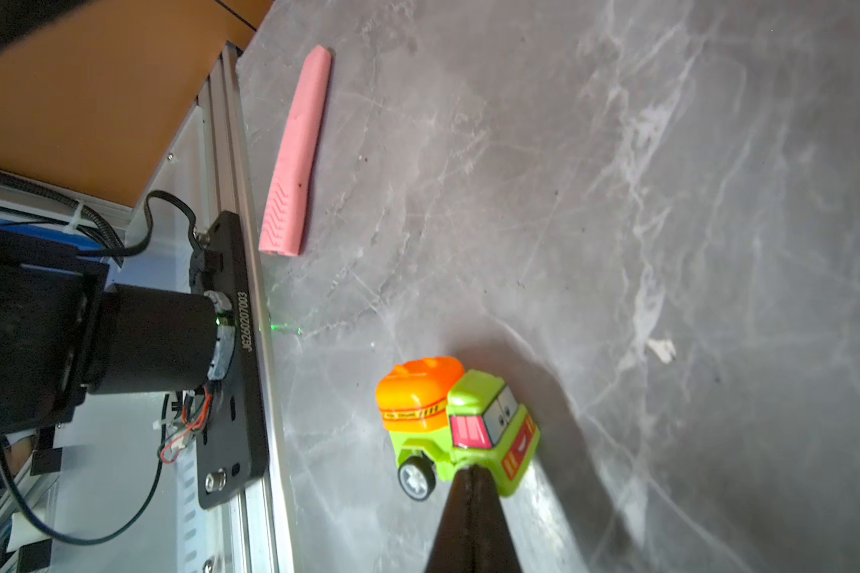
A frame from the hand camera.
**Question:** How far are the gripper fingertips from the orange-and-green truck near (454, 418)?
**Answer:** 17mm

